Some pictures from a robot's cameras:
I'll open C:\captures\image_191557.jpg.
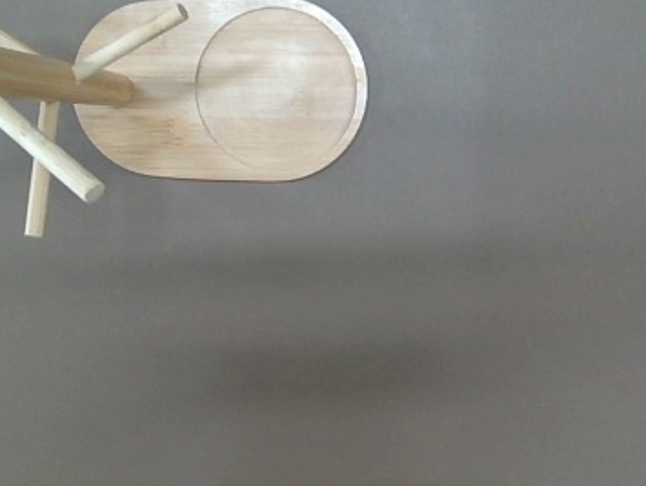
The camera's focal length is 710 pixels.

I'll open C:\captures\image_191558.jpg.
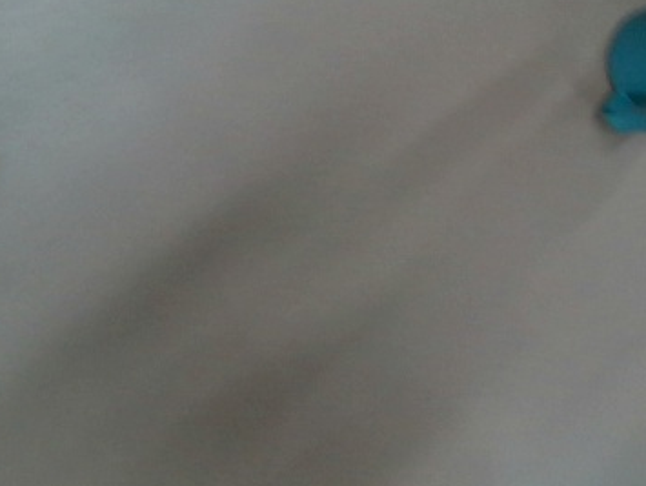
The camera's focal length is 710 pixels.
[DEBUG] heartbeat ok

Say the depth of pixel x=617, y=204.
53.6 centimetres.
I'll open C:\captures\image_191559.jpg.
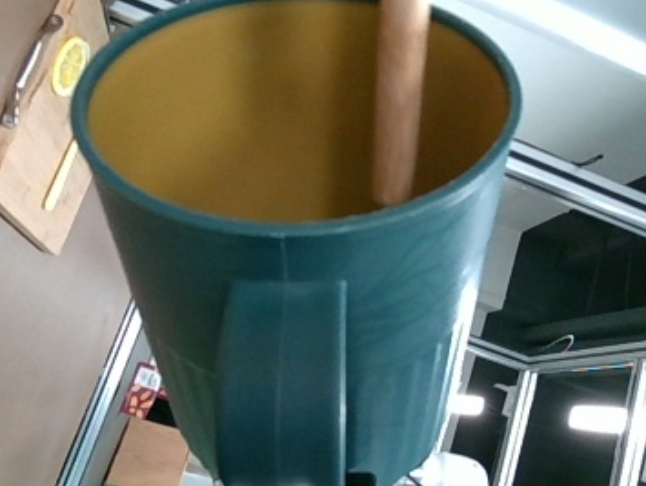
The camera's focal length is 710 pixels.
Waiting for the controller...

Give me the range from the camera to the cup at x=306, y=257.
9.8 centimetres.
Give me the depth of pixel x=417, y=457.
14.9 centimetres.
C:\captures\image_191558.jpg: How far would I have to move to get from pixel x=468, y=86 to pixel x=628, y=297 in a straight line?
22.4 centimetres.
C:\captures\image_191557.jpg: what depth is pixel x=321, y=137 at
53.4 centimetres.
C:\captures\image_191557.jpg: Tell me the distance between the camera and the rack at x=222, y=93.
53.1 centimetres.
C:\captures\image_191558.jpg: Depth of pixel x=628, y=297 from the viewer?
55.8 centimetres.
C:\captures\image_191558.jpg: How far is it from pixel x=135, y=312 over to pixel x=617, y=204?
36.4 centimetres.
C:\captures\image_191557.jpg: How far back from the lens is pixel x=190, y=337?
56.9 centimetres.
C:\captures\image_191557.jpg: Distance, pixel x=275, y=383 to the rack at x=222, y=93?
23.3 centimetres.
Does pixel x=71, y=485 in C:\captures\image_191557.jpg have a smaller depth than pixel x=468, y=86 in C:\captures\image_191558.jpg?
No.
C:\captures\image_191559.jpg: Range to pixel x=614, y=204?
87.8 centimetres.
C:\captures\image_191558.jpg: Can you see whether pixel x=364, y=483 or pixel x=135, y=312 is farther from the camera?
Pixel x=364, y=483.
